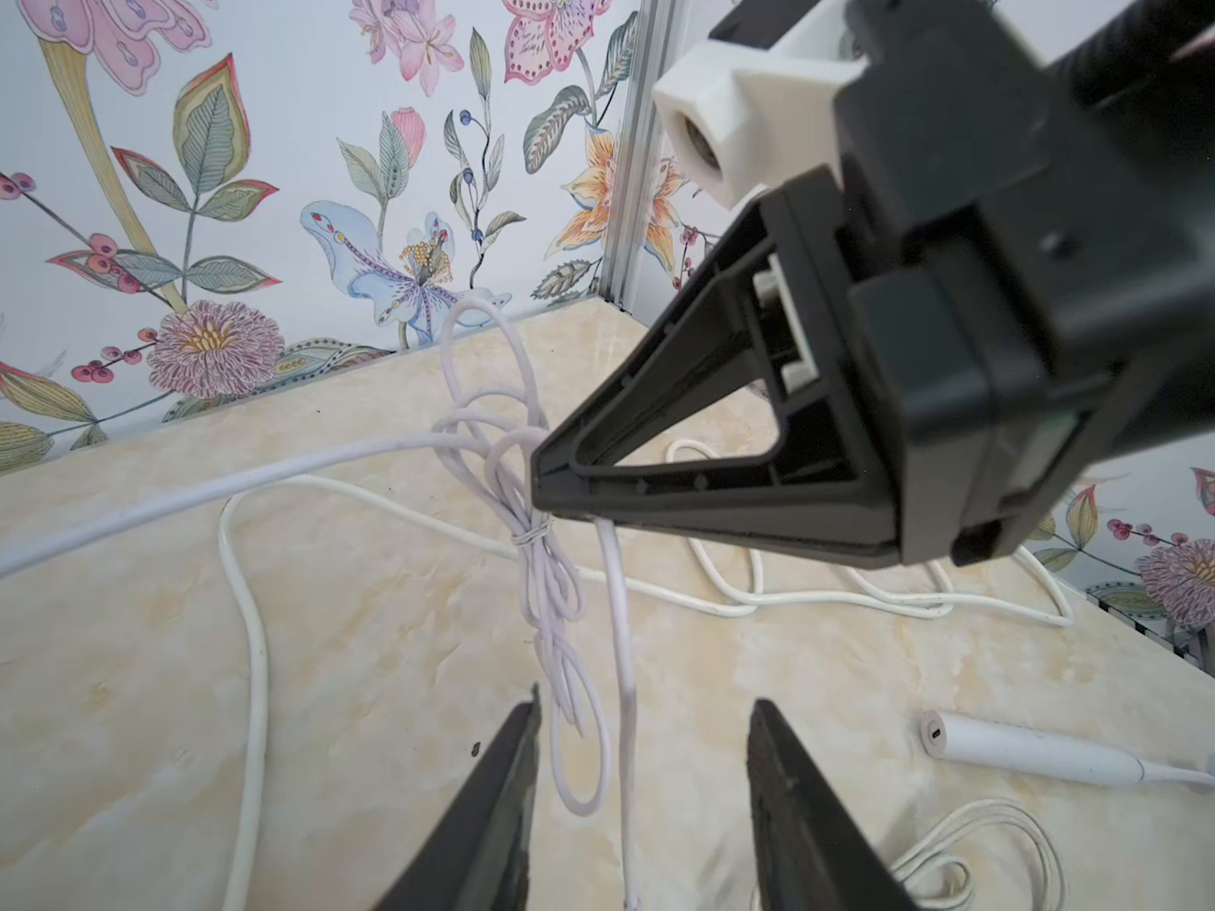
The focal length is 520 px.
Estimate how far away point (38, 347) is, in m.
0.335
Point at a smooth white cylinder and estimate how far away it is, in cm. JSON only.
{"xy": [968, 740], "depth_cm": 31.0}
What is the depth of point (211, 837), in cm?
22.3
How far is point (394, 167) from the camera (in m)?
0.455
